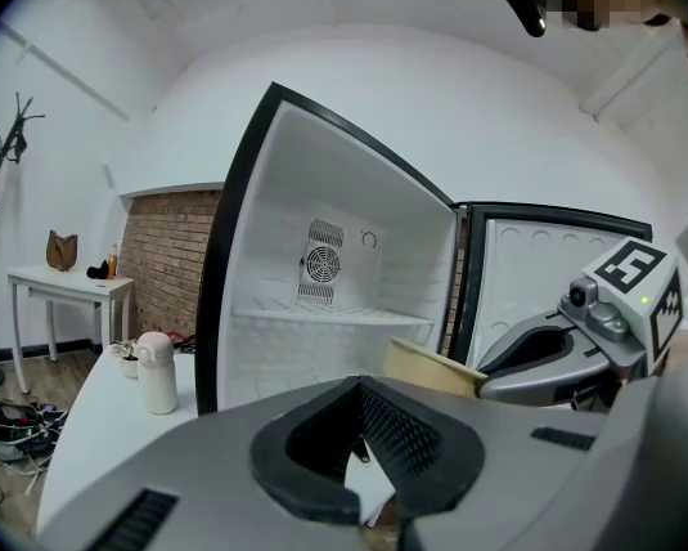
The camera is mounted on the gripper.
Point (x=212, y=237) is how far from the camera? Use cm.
Around 15.4 centimetres
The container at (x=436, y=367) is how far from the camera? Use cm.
Around 14.4 centimetres
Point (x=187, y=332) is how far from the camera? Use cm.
Around 97.2 centimetres
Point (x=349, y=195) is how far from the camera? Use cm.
Around 36.6 centimetres
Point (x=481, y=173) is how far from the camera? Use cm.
Around 66.2 centimetres
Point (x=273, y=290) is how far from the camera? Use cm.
Around 38.7 centimetres
